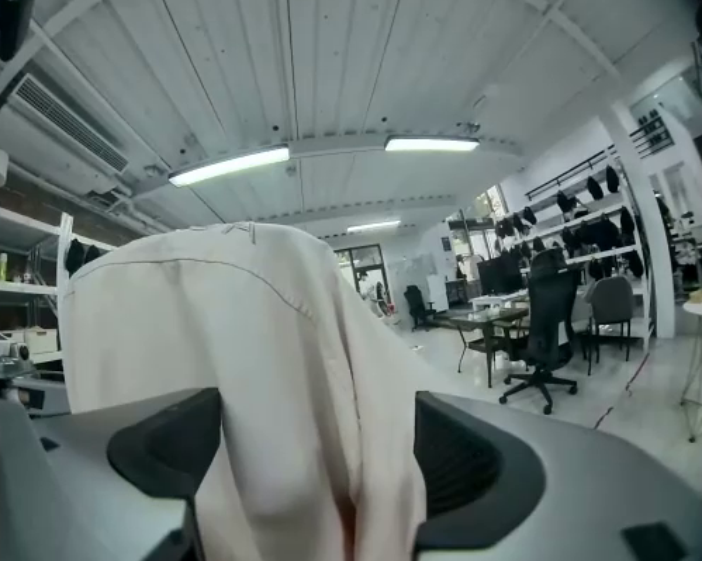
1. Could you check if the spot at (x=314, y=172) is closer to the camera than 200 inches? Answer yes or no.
Yes.
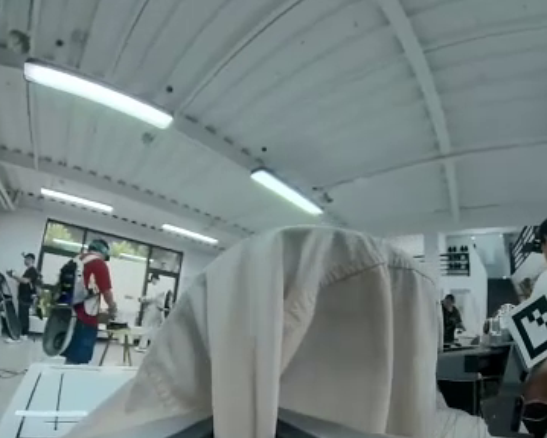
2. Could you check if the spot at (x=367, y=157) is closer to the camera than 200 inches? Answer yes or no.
Yes.
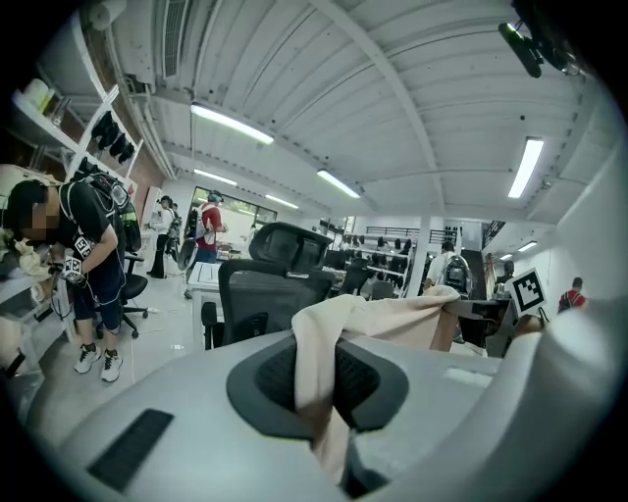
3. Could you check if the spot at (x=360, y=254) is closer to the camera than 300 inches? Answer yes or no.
Yes.
